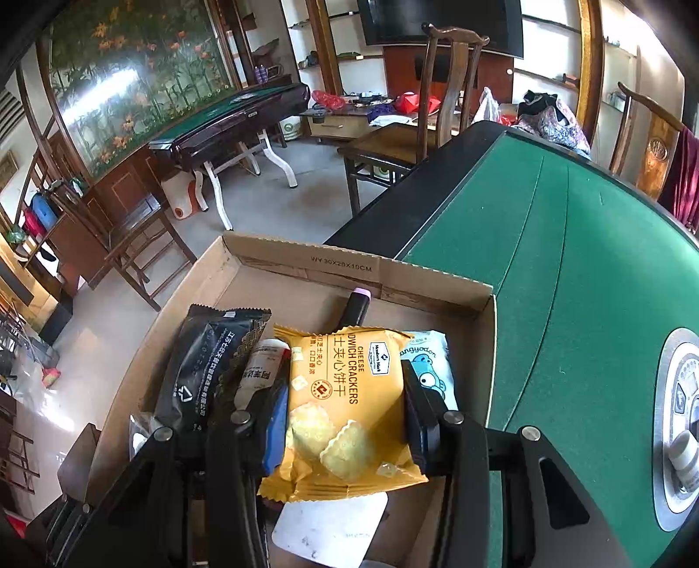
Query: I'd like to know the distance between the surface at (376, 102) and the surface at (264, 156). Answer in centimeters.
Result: 114.3 cm
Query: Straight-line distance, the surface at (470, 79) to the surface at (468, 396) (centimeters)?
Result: 112.8 cm
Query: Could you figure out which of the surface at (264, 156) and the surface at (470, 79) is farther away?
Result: the surface at (264, 156)
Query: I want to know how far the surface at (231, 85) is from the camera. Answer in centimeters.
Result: 205.8 cm
